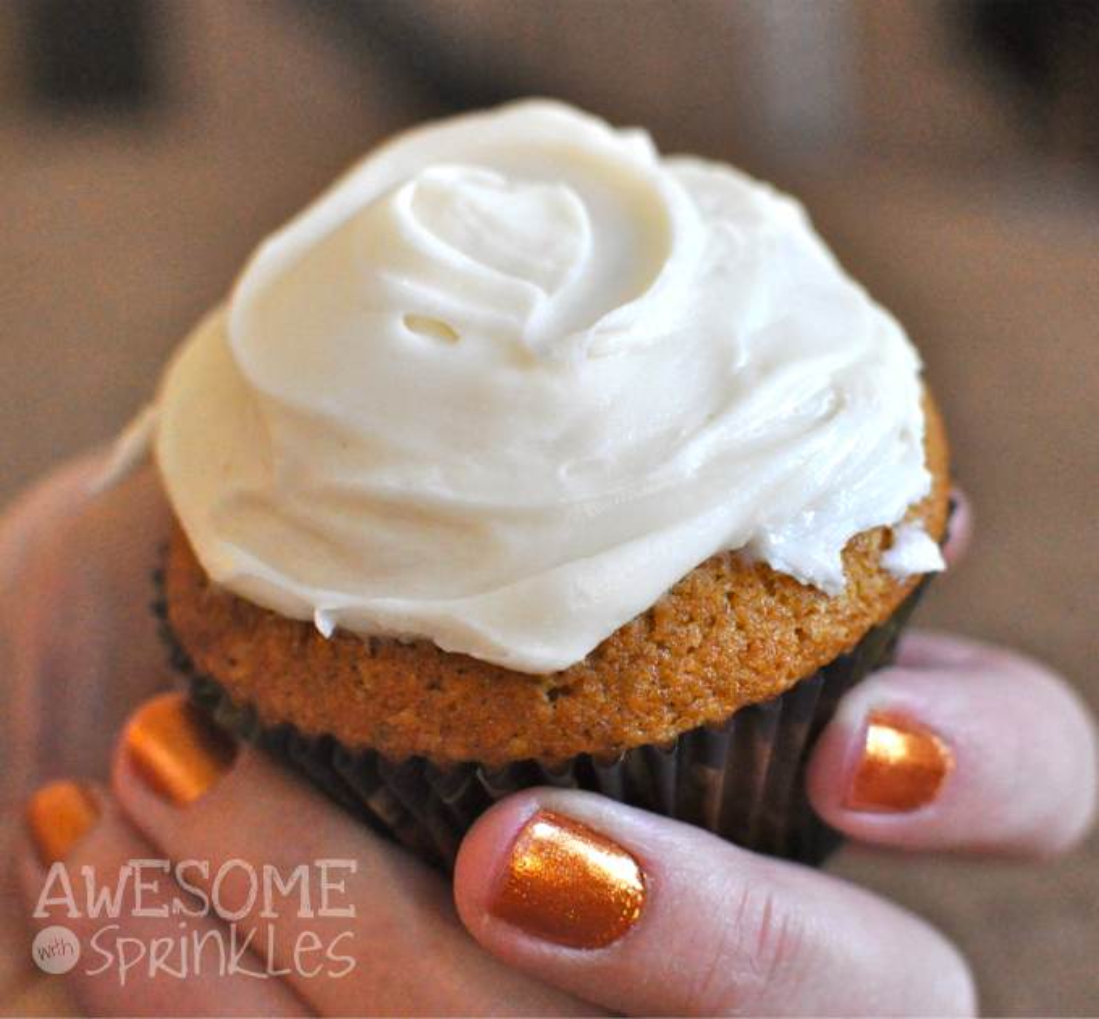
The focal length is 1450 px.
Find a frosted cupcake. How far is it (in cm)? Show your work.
Pixel: (548, 483)
Edge pixels: (160, 470), (943, 496)
Size in the image = √((943 - 160)² + (496 - 470)²) = 783 px
Actual size ≈ 6.8 cm
Distance from the camera = focal length × actual size / size in the image = 1450 × 6.8 / 783 = 12.6 cm
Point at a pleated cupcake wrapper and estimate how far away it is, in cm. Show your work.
Pixel: (656, 779)
Edge pixels: (197, 701), (805, 759)
Size in the image = √((805 - 197)² + (759 - 701)²) = 611 px
Actual size ≈ 5.6 cm
Distance from the camera = focal length × actual size / size in the image = 1450 × 5.6 / 611 = 13.3 cm
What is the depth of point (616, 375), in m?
0.122
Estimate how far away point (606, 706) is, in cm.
12.2
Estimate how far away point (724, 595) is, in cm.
12.4
